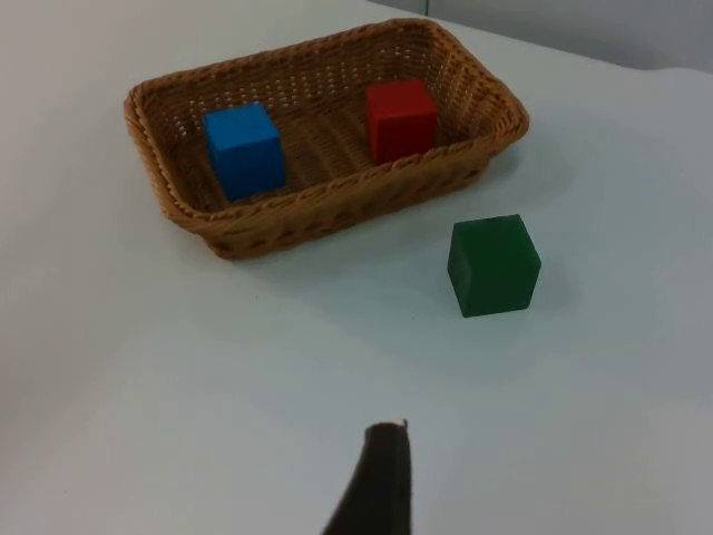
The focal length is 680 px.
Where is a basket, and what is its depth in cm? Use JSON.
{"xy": [310, 84], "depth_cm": 60.9}
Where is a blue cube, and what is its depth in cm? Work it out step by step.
Position in the image: (243, 136)
Endpoints: (235, 108), (256, 193)
Apparent size = √((256 - 235)² + (193 - 108)²) = 88 px
Real size ≈ 6.8 cm
Distance from the camera = focal length × real size / apparent size = 680 × 6.8 / 88 = 52.5 cm
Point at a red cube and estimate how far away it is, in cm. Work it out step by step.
Position in the image: (399, 106)
Endpoints: (367, 125), (435, 118)
Apparent size = √((435 - 367)² + (125 - 118)²) = 68 px
Real size ≈ 5.6 cm
Distance from the camera = focal length × real size / apparent size = 680 × 5.6 / 68 = 56.0 cm
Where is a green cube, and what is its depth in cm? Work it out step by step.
Position in the image: (494, 259)
Endpoints: (488, 218), (500, 312)
Apparent size = √((500 - 488)² + (312 - 218)²) = 95 px
Real size ≈ 6.7 cm
Distance from the camera = focal length × real size / apparent size = 680 × 6.7 / 95 = 48.0 cm
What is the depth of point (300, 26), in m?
0.743
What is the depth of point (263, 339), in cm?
47.4
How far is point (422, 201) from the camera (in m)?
0.560
